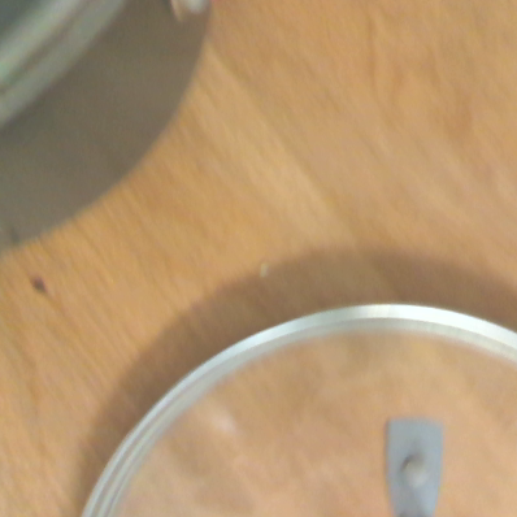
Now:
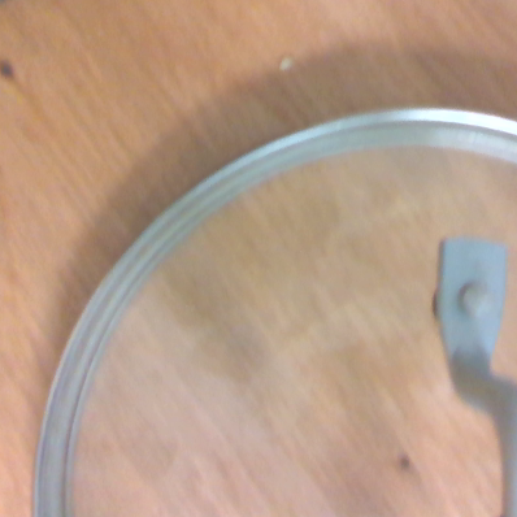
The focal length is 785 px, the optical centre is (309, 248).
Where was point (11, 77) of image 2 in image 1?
[42, 291]
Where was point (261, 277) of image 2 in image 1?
[246, 445]
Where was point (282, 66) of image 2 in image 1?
[261, 271]
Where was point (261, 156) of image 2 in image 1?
[243, 347]
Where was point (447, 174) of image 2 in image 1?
[400, 354]
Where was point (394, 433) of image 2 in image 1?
out of view
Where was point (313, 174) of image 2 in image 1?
[288, 357]
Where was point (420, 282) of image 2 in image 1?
[380, 446]
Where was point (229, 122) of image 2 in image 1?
[218, 316]
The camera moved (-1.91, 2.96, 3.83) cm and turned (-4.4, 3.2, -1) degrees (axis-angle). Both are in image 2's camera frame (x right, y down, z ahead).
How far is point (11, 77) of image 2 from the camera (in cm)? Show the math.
Same point in image 1: (42, 291)
Lens distortion: small
With the camera's turn undone = (42, 291) rotated by (4.4, -3.2, 1) degrees = (-8, 226)
Parallax in y = 226 - 77 = 149 px
Pixels from centre = 226 - 248 = -22 px
Depth = (focal length × move down - pixels from centre × move ahead) / parallax = (785 × 2.96 - (-22) × 3.83) / 149 = (2323.6 - (-84.26)) / 149 = 2407.86 / 149 = 16.2 cm
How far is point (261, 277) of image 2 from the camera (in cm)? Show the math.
Same point in image 1: (246, 445)
Lens distortion: small
With the camera's turn undone = (246, 445) rotated by (4.4, -3.2, 1) degrees = (200, 382)
Parallax in y = 382 - 277 = 105 px
Pixels from centre = 382 - 248 = 134 px
Depth = (focal length × move down - pixels from centre × move ahead) / parallax = (785 × 2.96 - 134 × 3.83) / 105 = (2323.6 - 513.22) / 105 = 1810.38 / 105 = 17.2 cm
